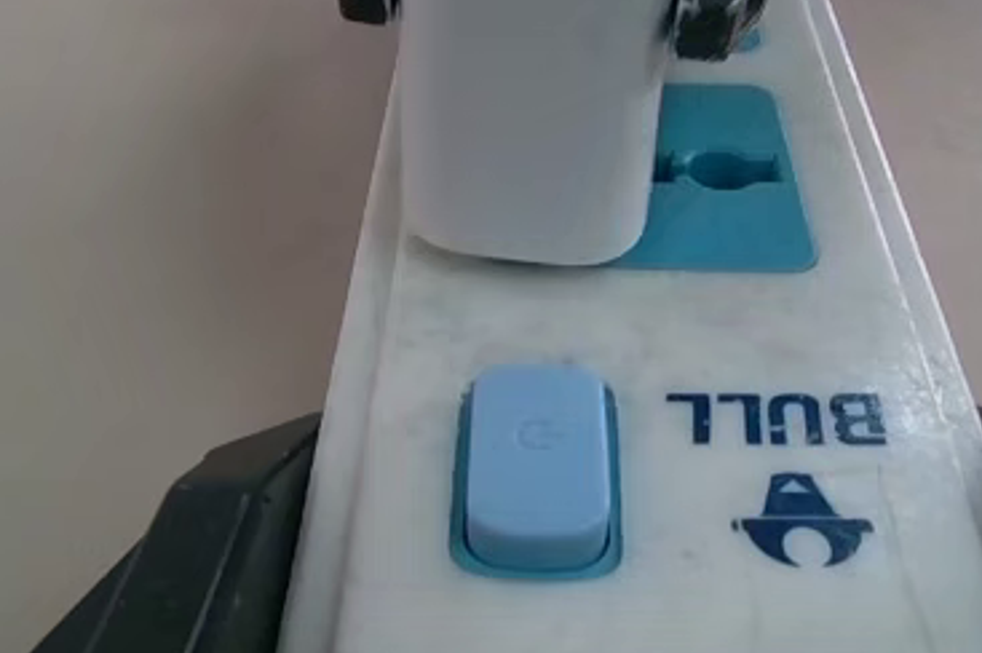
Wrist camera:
Edge to edge, the blue switch spans 1.3 cm.
